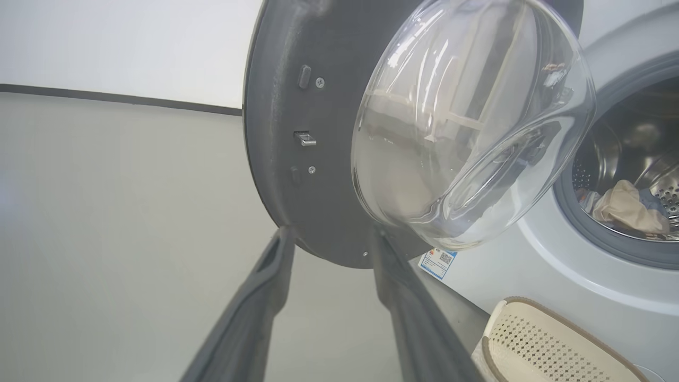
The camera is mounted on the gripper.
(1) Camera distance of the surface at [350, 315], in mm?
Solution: About 585 mm from the camera.
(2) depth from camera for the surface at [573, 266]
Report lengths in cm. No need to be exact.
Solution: Approximately 47 cm.
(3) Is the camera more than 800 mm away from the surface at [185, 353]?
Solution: nope
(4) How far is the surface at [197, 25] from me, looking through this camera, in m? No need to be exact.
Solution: Estimated at 1.24 m.
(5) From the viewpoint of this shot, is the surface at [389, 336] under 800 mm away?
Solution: yep
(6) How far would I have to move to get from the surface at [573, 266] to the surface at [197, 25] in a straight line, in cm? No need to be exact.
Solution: Roughly 166 cm in a straight line.
